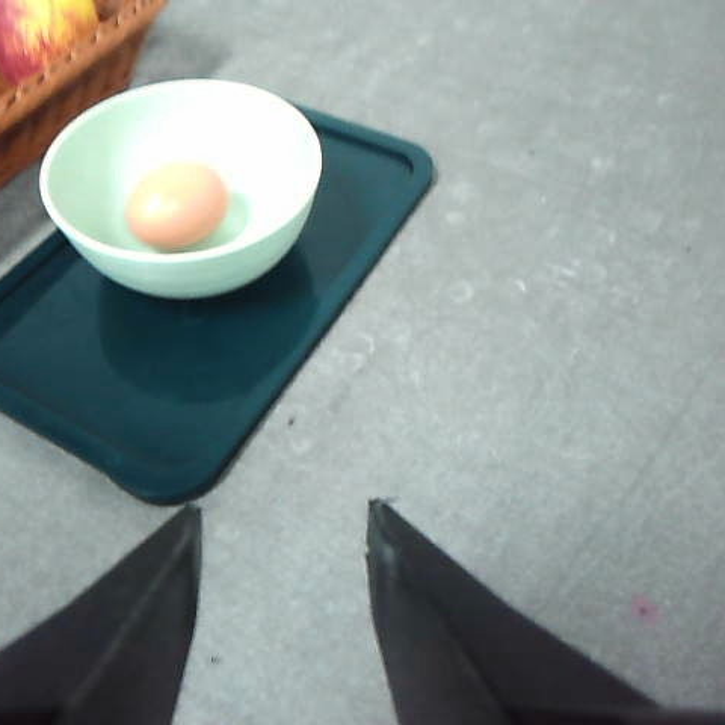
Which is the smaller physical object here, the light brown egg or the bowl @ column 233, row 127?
The light brown egg

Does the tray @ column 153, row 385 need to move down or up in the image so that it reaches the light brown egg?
Up

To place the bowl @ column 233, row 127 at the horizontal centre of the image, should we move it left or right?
Right

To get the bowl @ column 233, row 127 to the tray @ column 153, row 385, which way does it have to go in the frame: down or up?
Down

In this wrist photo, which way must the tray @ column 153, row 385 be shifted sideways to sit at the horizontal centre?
Right

